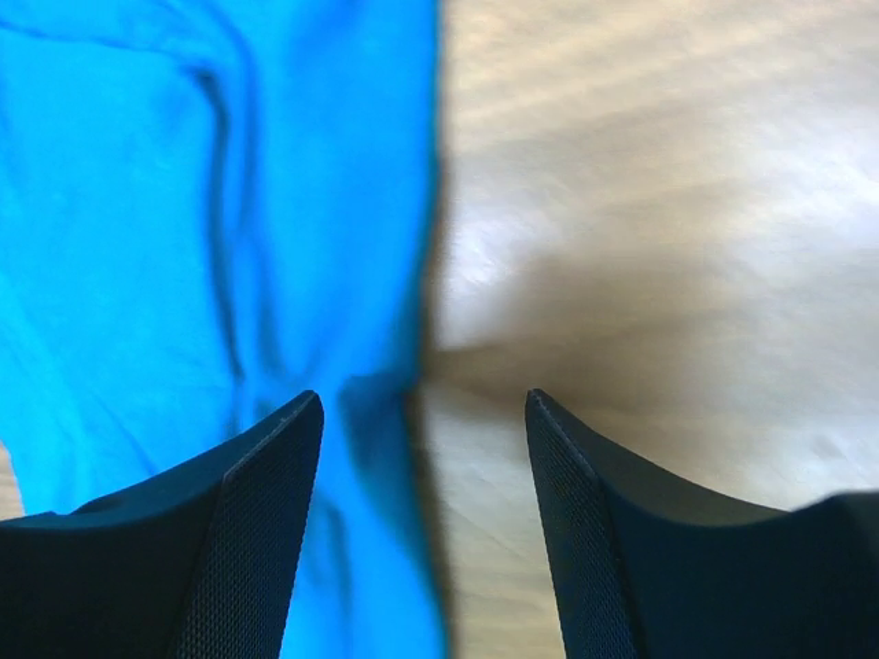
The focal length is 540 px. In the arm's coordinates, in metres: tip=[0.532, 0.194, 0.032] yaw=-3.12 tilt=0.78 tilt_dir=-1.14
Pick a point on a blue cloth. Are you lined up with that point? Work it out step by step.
Blue cloth: pixel (217, 161)
Going straight down, the gripper lands at: (439, 391)
Gap right in the picture ≈ -0.070 m
Gap up in the picture ≈ 0.070 m
Picture right, in the arm's axes = (cos(yaw), sin(yaw)) = (cos(-3.12), sin(-3.12)) = (-1.000, -0.022)
Picture up, in the arm's axes = (-sin(yaw), cos(yaw)) = (0.022, -1.000)
Move = gap right × picture right + gap up × picture up = -0.070 × (-1.000, -0.022) + 0.070 × (0.022, -1.000) = (0.072, -0.068) m
Goal = tip + move = (0.532, 0.194) + (0.072, -0.068) = (0.604, 0.126) m
Length of the move = √(0.072² + (-0.068)²) = 0.099 m
Lined up (within 0.02 m)? 0.099 ≥ 0.02, so no
